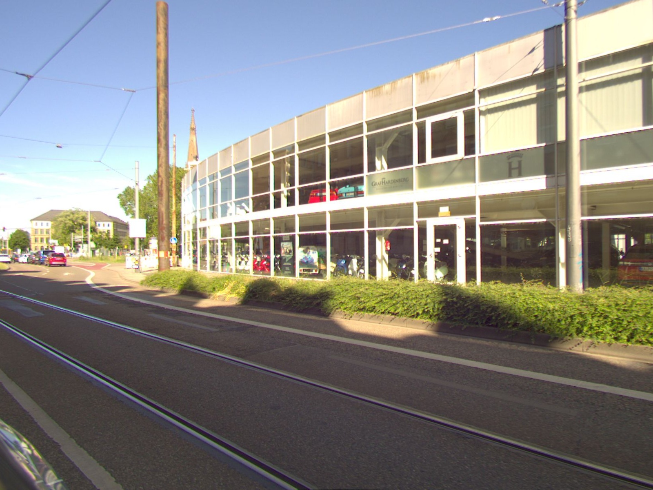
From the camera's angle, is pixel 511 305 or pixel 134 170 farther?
pixel 134 170

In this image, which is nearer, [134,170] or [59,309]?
[59,309]

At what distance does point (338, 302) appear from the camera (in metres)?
9.22

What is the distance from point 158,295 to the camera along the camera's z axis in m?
13.6

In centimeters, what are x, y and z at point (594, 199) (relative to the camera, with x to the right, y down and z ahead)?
(730, -122, 1078)

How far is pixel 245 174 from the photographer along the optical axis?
26274 mm

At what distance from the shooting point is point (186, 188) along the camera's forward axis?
31316mm

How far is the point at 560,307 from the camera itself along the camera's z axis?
20.4ft

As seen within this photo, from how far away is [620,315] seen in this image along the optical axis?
5.66m

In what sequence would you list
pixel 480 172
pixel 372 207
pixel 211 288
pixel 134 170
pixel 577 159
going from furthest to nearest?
pixel 134 170
pixel 372 207
pixel 211 288
pixel 480 172
pixel 577 159

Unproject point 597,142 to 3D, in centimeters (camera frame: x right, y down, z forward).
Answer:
(674, -249, 983)

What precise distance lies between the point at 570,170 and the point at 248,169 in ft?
57.9

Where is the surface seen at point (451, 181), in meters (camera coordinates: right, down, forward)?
(3.93, -1.96, 12.66)

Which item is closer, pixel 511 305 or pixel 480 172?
pixel 511 305

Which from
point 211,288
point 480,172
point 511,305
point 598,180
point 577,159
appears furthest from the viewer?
point 211,288

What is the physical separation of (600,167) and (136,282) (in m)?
19.2

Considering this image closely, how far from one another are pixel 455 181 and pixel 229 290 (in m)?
7.73

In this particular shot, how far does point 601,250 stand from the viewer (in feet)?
32.0

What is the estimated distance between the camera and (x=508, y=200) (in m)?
12.4

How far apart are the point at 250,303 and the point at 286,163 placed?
11.2 meters

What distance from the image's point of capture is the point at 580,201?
31.8 feet

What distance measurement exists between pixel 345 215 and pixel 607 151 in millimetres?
9792

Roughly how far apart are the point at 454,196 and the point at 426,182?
1.00m
